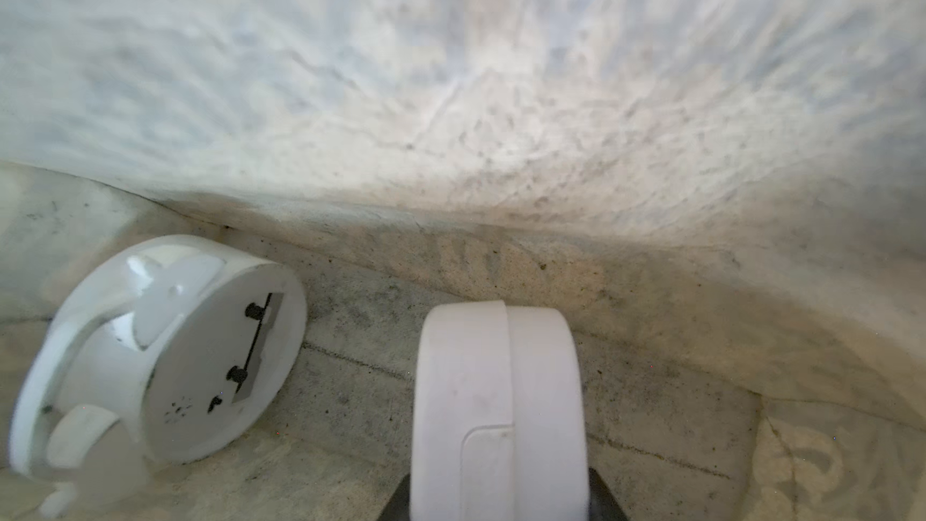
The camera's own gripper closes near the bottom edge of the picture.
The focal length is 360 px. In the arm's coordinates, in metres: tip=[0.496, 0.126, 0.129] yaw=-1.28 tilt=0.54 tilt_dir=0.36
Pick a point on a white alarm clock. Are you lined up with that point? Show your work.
White alarm clock: at (231, 348)
Where the gripper would land: (504, 493)
Offset right in the image: about -0.126 m
Offset up in the image: about 0.029 m
Image right, in the arm's axes = (cos(yaw), sin(yaw)) = (cos(-1.28), sin(-1.28)) = (0.287, -0.958)
Image up, in the arm's axes = (-sin(yaw), cos(yaw)) = (0.958, 0.287)
Move = offset right * image right + offset up * image up = -0.126 * (0.287, -0.958) + 0.029 * (0.958, 0.287) = (-0.008, 0.129) m
Goal = tip + move = (0.496, 0.126) + (-0.008, 0.129) = (0.488, 0.255) m
Length of the move = sqrt((-0.008)^2 + 0.129^2) = 0.129 m
Lined up (within 0.02 m)? 0.129 >= 0.02, so no
